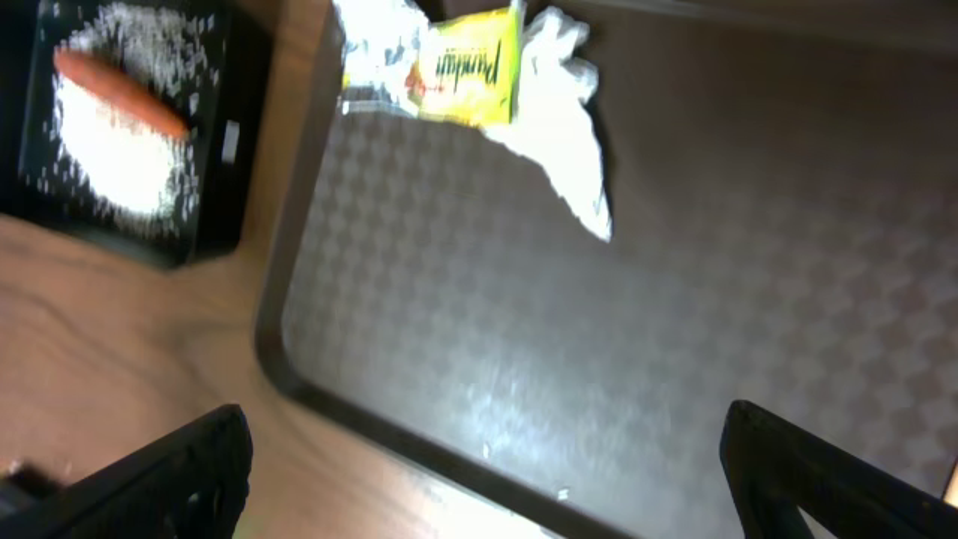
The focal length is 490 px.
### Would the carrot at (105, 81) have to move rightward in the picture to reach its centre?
Yes.

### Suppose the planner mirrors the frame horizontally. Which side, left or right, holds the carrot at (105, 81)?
Right.

